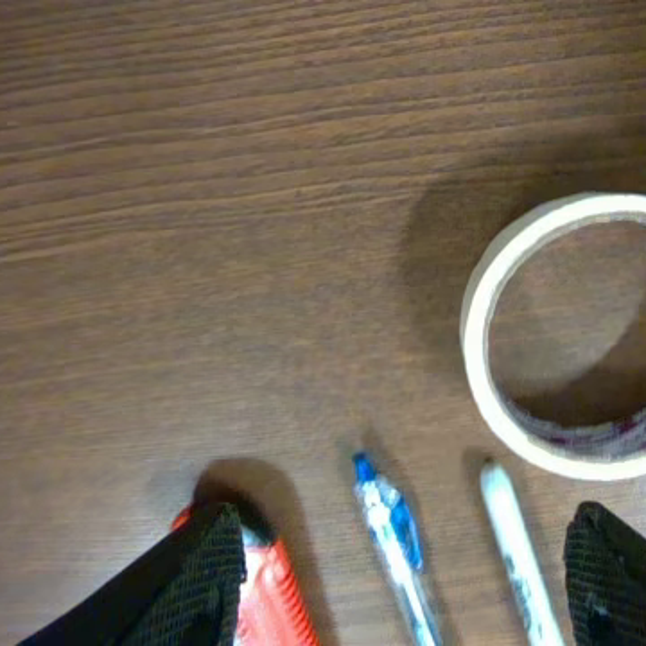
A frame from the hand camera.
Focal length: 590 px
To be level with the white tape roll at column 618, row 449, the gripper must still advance 3.4in.
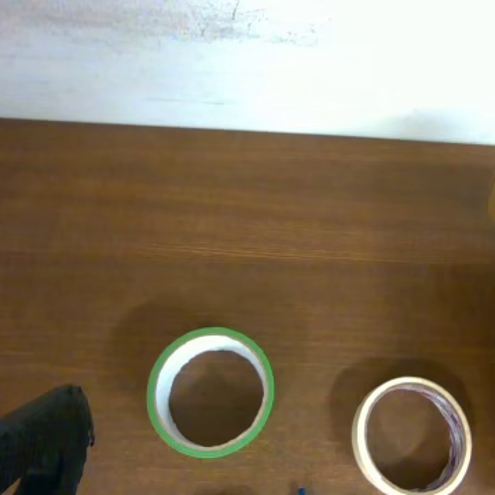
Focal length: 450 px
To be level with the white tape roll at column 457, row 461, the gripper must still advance 6.5in.
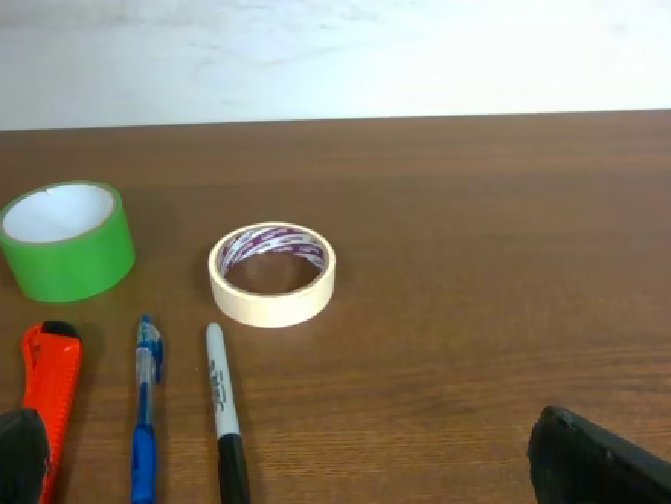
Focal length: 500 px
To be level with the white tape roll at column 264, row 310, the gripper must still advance 8.1in.
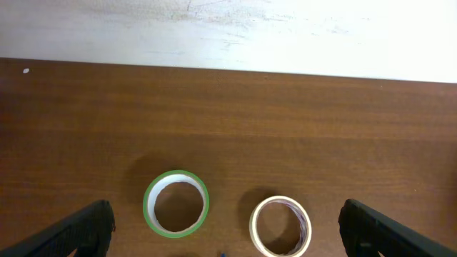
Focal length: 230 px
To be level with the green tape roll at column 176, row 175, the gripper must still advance 7.9in.
